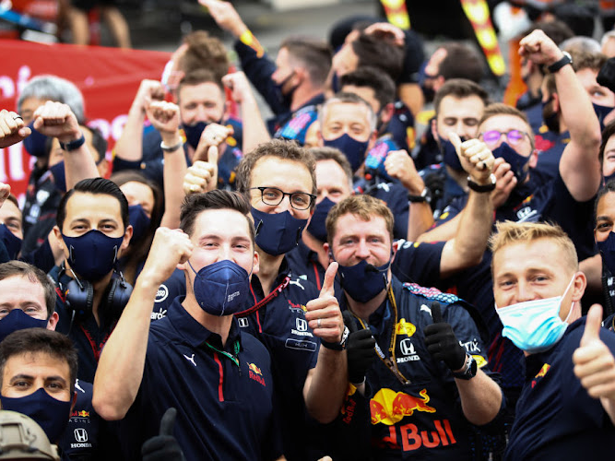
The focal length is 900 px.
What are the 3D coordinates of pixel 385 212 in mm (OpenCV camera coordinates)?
(422, -97, 4865)

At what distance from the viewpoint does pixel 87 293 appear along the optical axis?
15.1ft

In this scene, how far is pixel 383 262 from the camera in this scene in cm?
468

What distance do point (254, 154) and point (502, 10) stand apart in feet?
32.3

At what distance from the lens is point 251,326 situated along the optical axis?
4.45 metres

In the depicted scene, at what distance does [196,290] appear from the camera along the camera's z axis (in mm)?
3813

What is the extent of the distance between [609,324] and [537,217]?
48.2 inches

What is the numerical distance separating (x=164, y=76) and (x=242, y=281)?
183 inches

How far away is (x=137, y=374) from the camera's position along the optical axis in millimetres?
3352

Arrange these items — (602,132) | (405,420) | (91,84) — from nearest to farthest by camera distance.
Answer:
(405,420) → (602,132) → (91,84)

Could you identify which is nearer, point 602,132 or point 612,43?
point 602,132

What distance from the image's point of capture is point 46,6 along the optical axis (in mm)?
14787

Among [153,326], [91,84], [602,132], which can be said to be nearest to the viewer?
[153,326]

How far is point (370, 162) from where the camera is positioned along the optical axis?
6.56 metres

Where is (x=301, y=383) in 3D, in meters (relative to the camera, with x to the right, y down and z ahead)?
(-0.03, 0.74, 4.39)

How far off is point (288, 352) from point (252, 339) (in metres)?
0.29

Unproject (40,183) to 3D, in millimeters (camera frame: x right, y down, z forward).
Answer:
(-1985, -346, 6676)

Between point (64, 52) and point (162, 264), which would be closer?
point (162, 264)

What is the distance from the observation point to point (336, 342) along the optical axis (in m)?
4.00

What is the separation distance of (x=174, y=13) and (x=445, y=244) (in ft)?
39.7

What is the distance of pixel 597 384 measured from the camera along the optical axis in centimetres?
297

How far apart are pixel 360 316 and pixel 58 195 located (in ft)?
9.00

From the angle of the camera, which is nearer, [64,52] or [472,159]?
[472,159]
